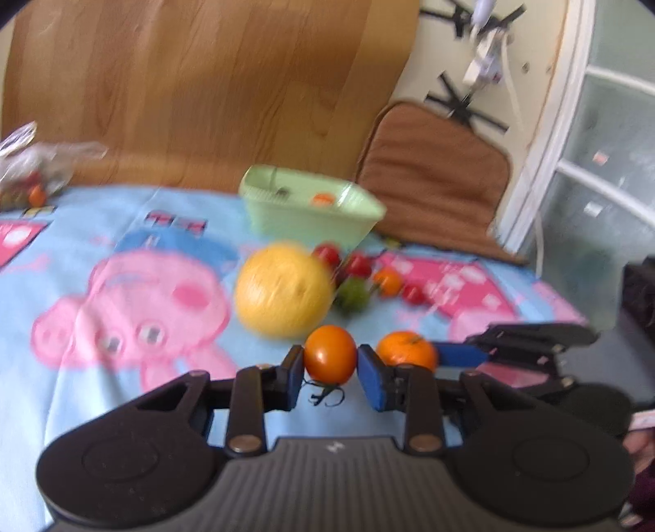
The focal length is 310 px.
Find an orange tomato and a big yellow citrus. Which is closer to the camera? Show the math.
Orange tomato: at (330, 350), depth ~ 14.9 cm
Big yellow citrus: at (283, 290), depth ~ 18.6 cm
Comparison: 14.9 < 18.6
Closer to the camera: orange tomato
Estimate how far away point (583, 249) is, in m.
0.523
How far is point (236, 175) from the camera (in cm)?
48.3
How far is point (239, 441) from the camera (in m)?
0.062
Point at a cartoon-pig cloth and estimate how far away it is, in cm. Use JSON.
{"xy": [153, 307], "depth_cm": 20.2}
